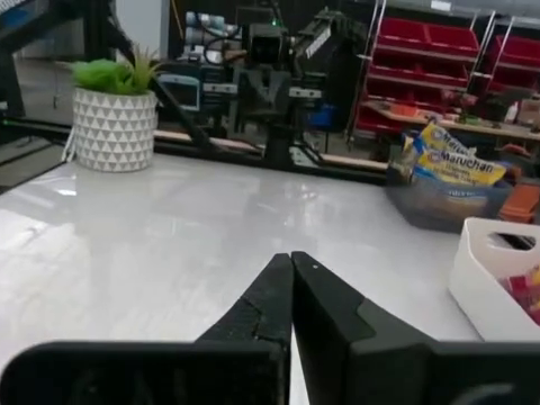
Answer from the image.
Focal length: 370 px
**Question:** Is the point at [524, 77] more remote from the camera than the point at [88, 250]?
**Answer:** yes

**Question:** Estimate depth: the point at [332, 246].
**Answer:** about 46.7 cm

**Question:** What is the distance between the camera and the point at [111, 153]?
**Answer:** about 56.5 cm

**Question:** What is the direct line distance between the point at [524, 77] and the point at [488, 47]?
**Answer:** about 50.1 cm

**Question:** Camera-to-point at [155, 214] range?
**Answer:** about 47.3 cm

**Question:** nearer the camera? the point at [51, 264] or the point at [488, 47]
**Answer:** the point at [51, 264]

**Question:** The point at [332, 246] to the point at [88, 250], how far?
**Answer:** about 28.7 cm

